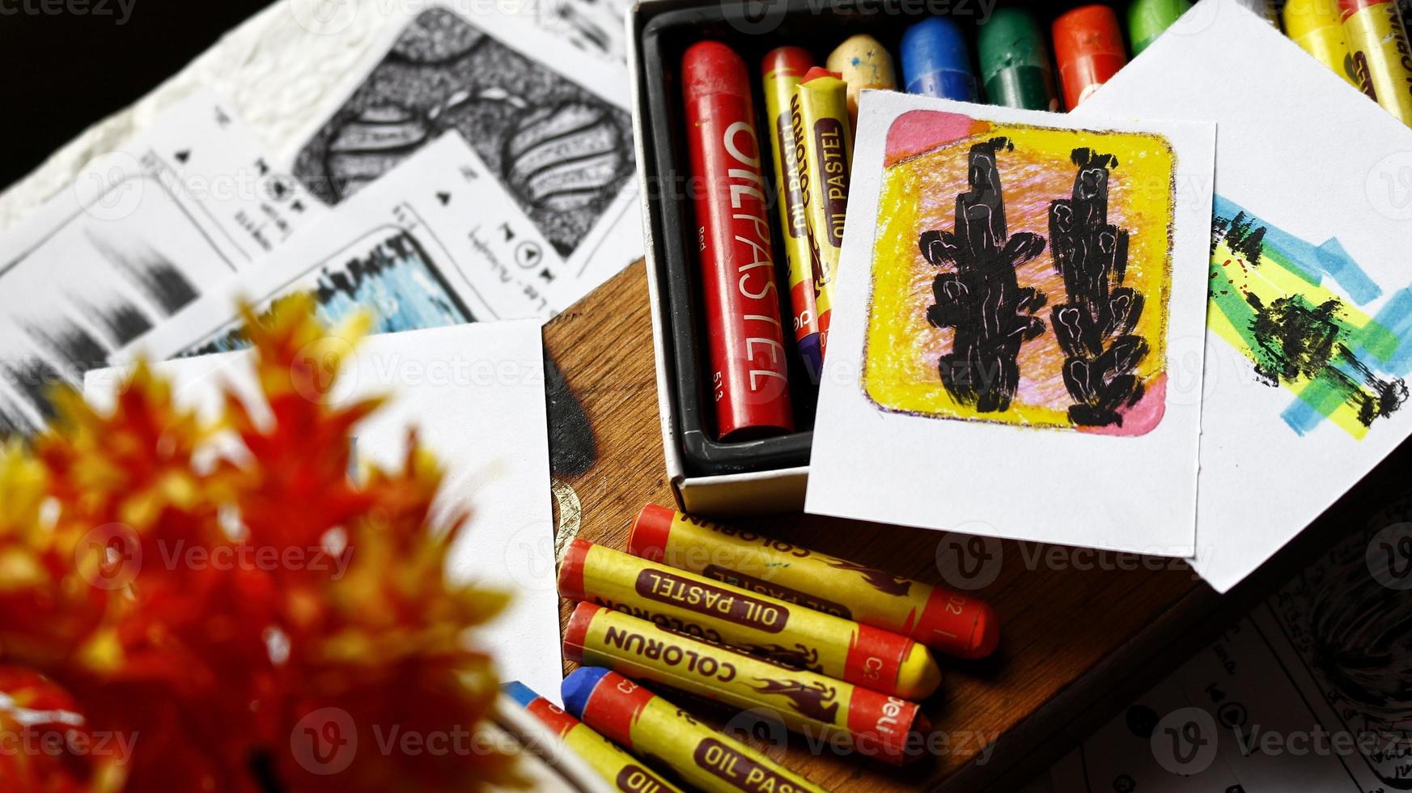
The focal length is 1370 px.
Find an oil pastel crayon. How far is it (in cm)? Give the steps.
Pixel: (736, 248)
Edge pixels: (710, 41), (756, 436)
Size in pixels = √((756 − 710)² + (436 − 41)²) = 398 px
True size ≈ 6.8 cm
Depth = focal length × true size / size in pixels = 1370 × 6.8 / 398 = 23.4 cm
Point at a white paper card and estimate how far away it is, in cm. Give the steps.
Pixel: (470, 447)
Edge pixels: (221, 354), (555, 591)
Size in pixels = √((555 − 221)² + (591 − 354)²) = 410 px
True size ≈ 7.7 cm
Depth = focal length × true size / size in pixels = 1370 × 7.7 / 410 = 25.7 cm
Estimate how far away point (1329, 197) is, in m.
0.23
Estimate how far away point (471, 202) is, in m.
0.31
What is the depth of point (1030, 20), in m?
0.24
